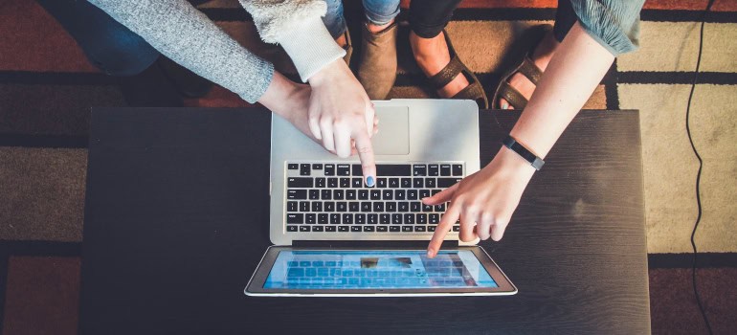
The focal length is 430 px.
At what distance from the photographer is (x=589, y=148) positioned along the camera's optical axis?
724 mm

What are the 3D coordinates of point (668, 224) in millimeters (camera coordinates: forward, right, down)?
(1259, 873, 166)

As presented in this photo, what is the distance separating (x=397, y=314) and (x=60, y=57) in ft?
4.21

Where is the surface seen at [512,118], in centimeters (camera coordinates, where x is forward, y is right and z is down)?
(73, 24, -8)

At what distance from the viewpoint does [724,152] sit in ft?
4.19

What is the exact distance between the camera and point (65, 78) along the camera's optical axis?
1.30m

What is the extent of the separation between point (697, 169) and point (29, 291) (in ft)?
6.49

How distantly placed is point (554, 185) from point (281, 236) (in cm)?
46

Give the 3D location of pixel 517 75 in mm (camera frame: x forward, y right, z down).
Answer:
(1201, 413, -256)

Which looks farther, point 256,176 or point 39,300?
point 39,300

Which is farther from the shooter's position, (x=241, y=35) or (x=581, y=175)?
(x=241, y=35)

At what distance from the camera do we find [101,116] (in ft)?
2.38

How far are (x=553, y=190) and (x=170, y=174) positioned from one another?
25.4 inches

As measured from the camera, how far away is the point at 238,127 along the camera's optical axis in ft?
2.41

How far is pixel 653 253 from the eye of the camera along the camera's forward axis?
4.13 feet

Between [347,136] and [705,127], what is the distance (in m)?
1.21

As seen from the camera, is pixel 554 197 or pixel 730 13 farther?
pixel 730 13

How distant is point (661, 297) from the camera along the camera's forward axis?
4.08 ft

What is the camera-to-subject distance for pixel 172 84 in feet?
3.90

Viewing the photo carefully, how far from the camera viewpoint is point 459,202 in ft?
2.12

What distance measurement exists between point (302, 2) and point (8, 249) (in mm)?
1232
